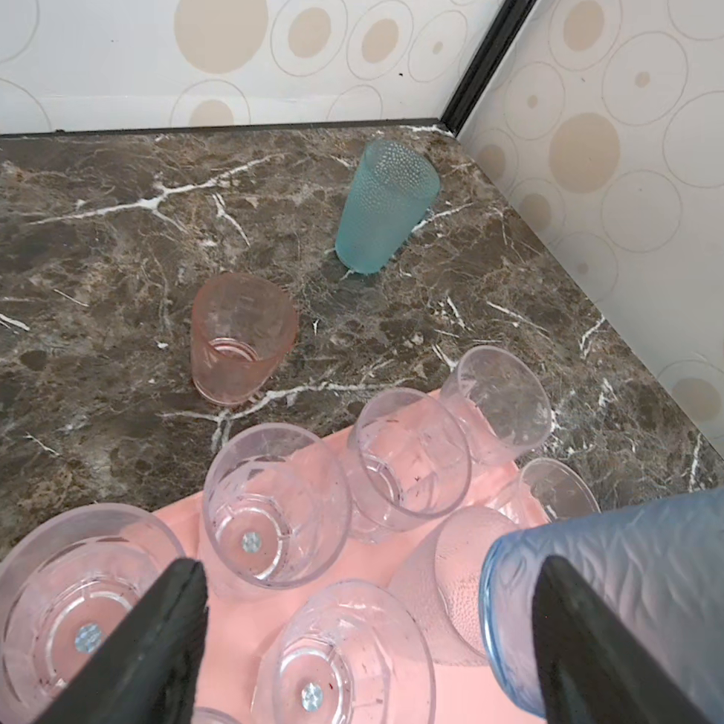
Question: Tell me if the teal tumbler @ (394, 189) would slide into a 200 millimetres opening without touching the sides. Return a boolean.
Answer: True

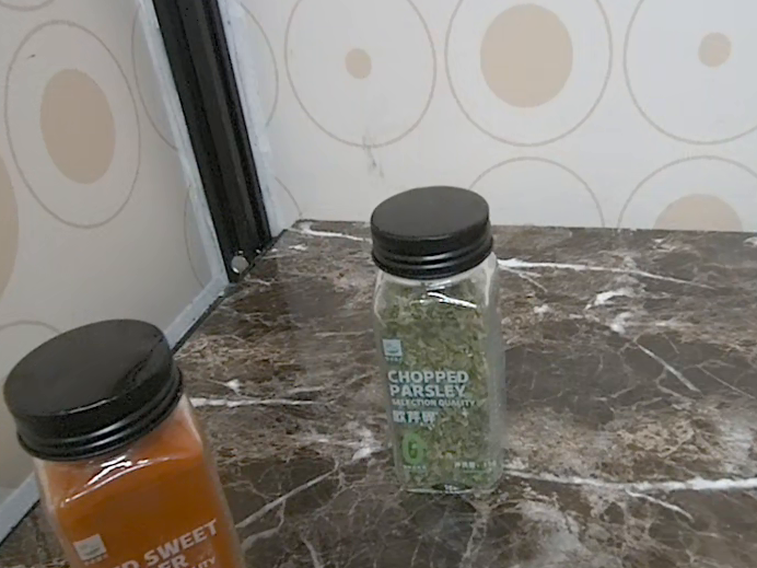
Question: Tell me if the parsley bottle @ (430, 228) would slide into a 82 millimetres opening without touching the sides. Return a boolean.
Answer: True

